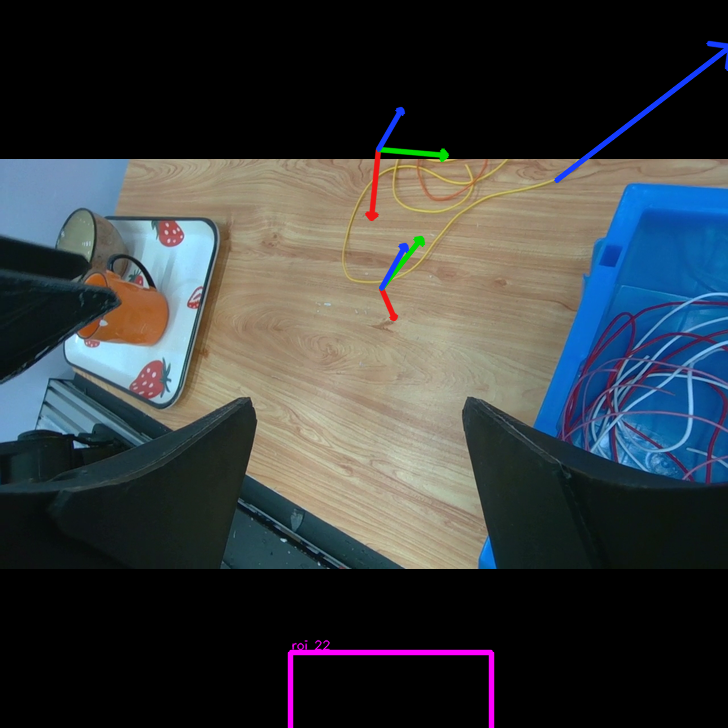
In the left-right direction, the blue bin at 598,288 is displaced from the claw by 12 centimeters right.
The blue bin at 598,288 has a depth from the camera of 18 centimeters.
